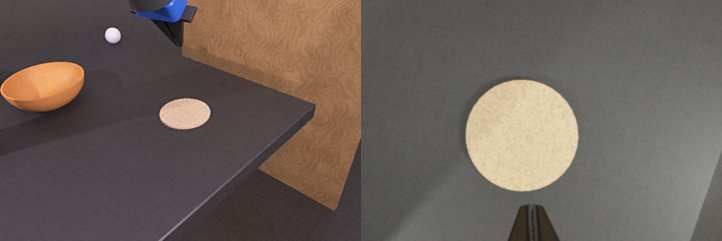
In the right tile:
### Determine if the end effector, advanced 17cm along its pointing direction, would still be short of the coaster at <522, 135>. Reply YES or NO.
NO

